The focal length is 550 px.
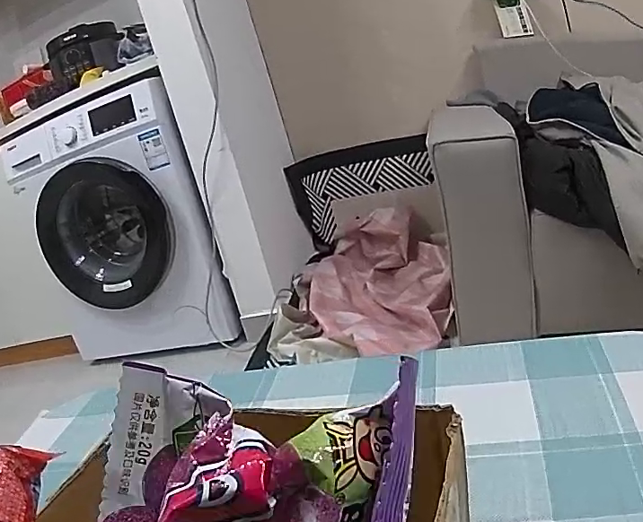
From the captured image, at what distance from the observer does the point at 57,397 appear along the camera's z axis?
153.8cm

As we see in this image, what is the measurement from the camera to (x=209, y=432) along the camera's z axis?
0.361ft

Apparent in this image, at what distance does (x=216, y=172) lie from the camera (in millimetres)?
1440

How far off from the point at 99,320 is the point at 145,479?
1.71 metres

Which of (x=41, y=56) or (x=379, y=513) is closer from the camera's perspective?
(x=379, y=513)

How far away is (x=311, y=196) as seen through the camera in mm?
1757

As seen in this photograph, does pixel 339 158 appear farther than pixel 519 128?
Yes

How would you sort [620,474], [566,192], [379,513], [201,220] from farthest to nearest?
[201,220] → [566,192] → [620,474] → [379,513]

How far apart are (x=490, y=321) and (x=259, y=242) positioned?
0.65 metres

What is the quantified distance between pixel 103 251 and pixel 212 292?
1.224ft

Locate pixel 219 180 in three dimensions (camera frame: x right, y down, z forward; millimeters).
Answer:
(-263, -219, 1445)

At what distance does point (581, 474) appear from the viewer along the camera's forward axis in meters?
0.28

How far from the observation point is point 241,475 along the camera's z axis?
3.65 inches

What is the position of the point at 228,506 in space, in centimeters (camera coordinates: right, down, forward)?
(-1.7, 4.4, 9.2)

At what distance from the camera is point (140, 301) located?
153.6 cm

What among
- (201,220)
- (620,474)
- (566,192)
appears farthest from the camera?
(201,220)

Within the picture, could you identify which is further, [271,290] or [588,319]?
[271,290]

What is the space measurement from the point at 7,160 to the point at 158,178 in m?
0.52

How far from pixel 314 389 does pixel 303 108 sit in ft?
5.13

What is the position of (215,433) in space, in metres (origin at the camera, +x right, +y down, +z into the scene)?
(-0.022, 0.035, 0.108)

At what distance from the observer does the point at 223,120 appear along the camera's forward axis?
4.622ft

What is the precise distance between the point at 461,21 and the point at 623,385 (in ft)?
5.12

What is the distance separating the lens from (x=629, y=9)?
57.76 inches
